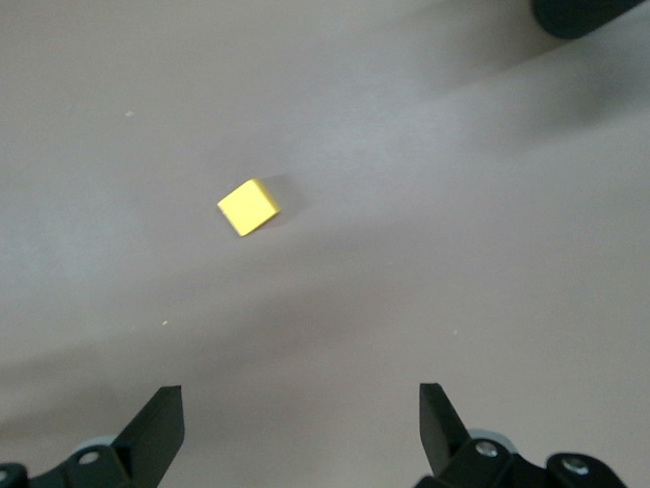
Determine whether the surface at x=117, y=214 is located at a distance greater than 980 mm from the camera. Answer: No.
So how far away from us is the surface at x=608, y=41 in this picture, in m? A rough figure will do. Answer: 0.48 m.
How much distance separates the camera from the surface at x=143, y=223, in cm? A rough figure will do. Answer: 53 cm.
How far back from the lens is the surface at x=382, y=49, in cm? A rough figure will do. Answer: 48 cm.
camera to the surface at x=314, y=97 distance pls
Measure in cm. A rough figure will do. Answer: 50 cm.
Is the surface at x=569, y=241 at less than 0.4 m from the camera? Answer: No.
